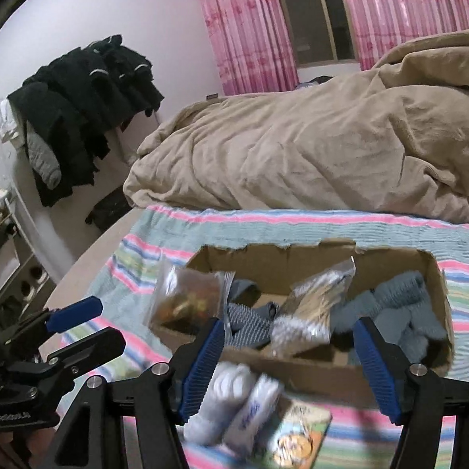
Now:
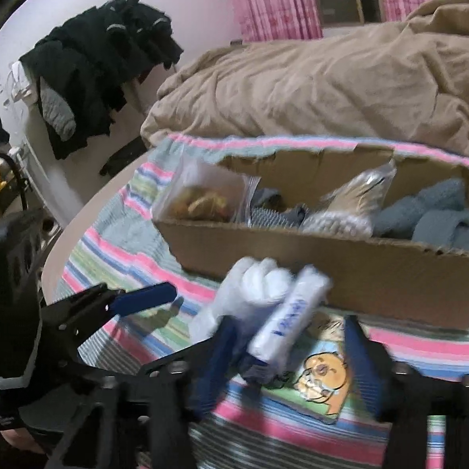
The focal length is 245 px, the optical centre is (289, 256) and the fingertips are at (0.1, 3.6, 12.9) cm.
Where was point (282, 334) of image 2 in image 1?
[246, 428]
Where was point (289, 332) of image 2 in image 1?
[251, 426]
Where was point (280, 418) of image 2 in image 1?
out of view
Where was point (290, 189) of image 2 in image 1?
[263, 278]
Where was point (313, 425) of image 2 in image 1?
out of view
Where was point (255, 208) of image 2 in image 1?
[232, 304]
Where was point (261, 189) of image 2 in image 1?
[236, 281]
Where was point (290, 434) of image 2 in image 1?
out of view
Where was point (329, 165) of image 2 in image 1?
[296, 259]
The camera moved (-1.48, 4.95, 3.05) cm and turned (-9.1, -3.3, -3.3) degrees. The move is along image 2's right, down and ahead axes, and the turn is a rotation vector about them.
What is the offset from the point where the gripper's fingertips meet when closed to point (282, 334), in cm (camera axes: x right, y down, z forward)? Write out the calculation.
In image 1: (246, 428)
Lens distortion: too large to triangulate
Depth by eye ≈ 10.8 cm
Right of the camera ≈ -0.3 cm
Down from the camera ≈ 3.6 cm
From the fingertips = (right, down, depth) − fingertips = (-0.3, 3.6, 10.8) − (0.1, 3.6, 12.9) = (-0.4, 0.0, -2.1) cm
Between the fingers? yes
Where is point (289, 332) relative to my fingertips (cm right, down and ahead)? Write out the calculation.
In image 1: (251, 426)
Lens distortion: too large to triangulate
Depth by eye ≈ 11.0 cm
Right of the camera ≈ 0.0 cm
Down from the camera ≈ 3.6 cm
From the fingertips = (right, down, depth) − fingertips = (0.0, 3.6, 11.0) − (0.1, 3.6, 12.9) = (-0.1, 0.0, -1.9) cm
Between the fingers? yes
